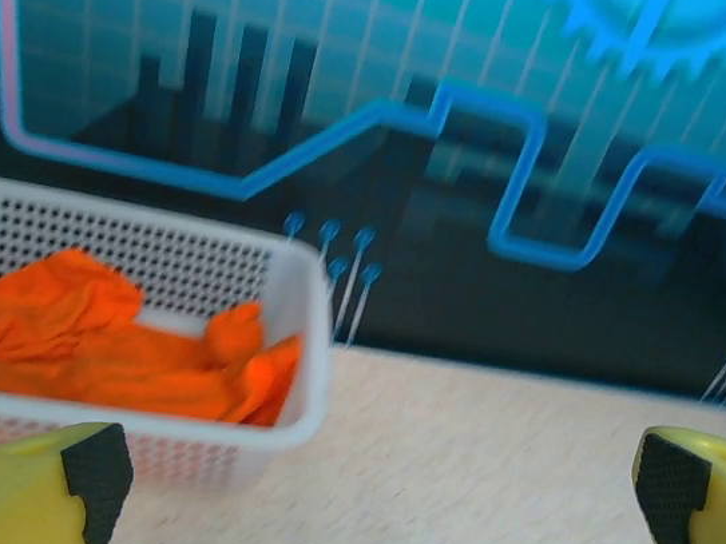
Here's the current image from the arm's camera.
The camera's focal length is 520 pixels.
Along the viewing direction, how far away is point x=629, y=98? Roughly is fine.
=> 497 mm
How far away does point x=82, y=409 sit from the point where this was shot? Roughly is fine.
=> 293 mm
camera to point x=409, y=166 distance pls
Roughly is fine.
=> 511 mm
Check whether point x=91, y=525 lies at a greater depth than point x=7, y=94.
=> no
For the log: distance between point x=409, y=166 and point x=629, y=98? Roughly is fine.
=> 224 mm
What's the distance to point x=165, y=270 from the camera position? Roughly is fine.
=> 508 mm
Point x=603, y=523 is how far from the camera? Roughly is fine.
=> 458 mm
